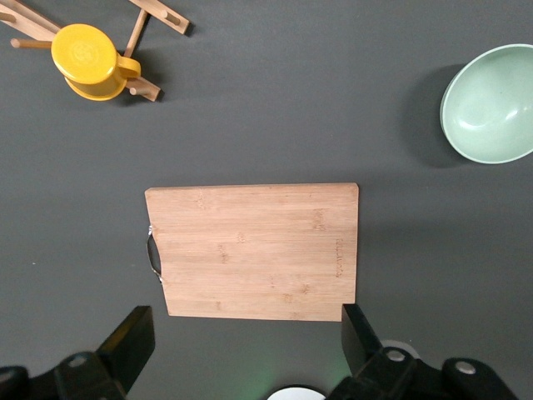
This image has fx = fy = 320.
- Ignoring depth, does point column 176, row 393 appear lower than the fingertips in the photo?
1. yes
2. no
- 1.
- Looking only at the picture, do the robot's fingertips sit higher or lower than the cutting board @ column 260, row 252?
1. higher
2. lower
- 2.
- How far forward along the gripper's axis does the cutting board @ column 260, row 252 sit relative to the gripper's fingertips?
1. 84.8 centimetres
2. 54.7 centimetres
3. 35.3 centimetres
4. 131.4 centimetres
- 3.
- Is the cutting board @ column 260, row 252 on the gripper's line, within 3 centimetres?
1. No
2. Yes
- 1.
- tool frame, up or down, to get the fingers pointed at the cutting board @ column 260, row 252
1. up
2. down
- 2.
